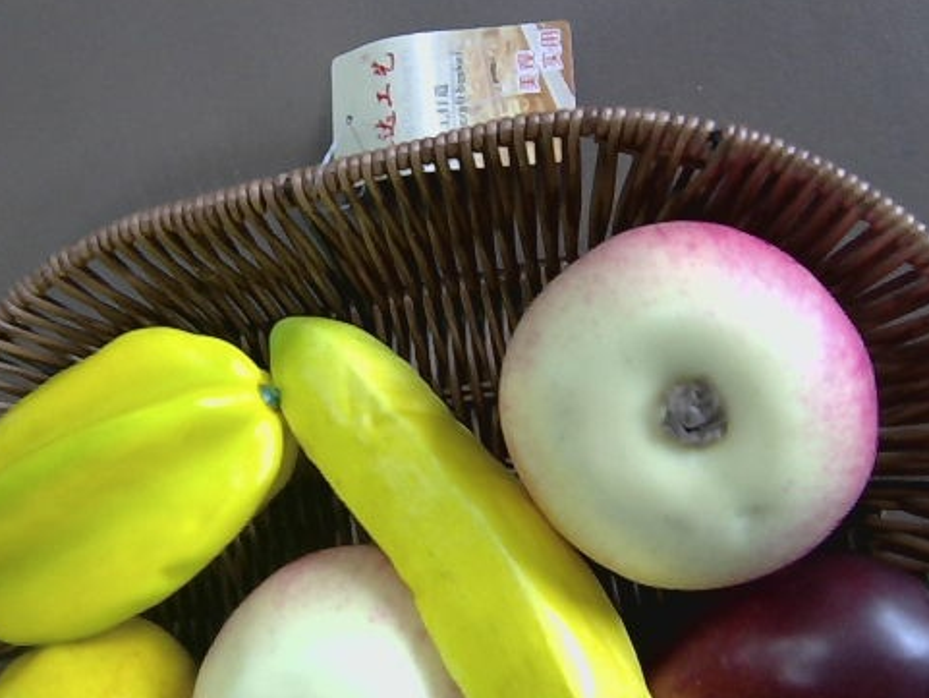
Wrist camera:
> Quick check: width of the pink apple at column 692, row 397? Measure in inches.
3.0
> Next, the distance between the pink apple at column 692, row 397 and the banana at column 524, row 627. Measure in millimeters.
59
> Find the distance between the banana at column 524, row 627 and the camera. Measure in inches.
7.3
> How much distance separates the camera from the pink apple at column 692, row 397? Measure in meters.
0.176
